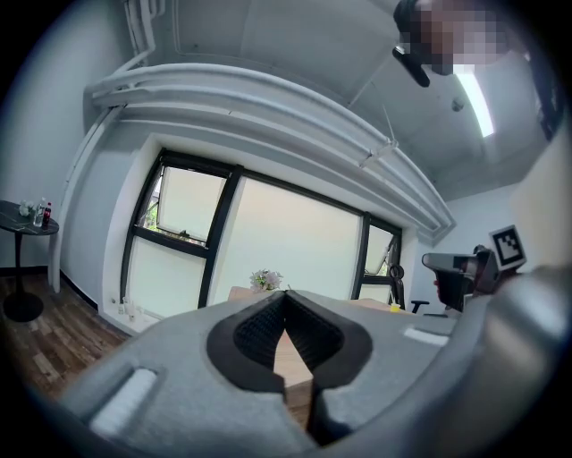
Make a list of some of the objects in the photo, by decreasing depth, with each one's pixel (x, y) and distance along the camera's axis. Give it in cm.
black office chair: [396, 273], 116.1 cm
flower bouquet: [263, 280], 75.7 cm

